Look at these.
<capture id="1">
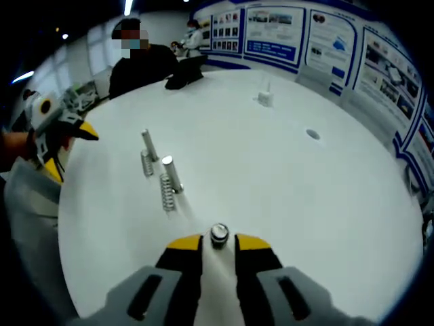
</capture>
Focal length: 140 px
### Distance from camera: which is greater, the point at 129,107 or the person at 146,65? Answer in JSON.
{"answer": "person at 146,65"}

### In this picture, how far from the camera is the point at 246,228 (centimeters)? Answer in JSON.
{"answer_cm": 15.4}

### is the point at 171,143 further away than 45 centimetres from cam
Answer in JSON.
{"answer": false}

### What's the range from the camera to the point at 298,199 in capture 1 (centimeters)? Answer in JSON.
{"answer_cm": 17.9}

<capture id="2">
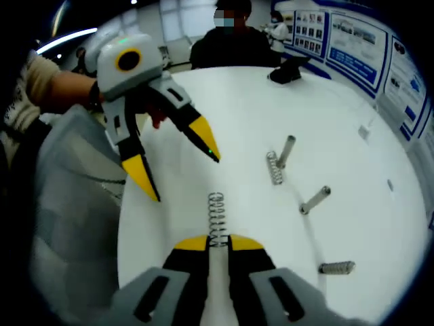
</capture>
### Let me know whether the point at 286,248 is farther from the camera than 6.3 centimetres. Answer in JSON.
{"answer": true}

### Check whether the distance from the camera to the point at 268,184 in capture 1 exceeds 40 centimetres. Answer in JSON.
{"answer": false}

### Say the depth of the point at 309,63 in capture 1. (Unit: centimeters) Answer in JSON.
{"answer_cm": 125.4}

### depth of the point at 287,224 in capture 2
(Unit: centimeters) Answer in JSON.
{"answer_cm": 15.4}

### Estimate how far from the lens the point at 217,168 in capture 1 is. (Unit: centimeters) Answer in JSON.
{"answer_cm": 21.3}

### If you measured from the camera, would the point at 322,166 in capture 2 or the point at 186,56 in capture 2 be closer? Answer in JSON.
{"answer": "point at 322,166 in capture 2"}

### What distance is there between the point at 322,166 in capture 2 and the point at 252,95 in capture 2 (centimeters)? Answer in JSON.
{"answer_cm": 25.9}

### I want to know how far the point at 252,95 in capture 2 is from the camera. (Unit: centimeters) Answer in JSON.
{"answer_cm": 34.6}

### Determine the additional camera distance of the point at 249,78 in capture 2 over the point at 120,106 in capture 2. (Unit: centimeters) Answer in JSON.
{"answer_cm": 31.9}

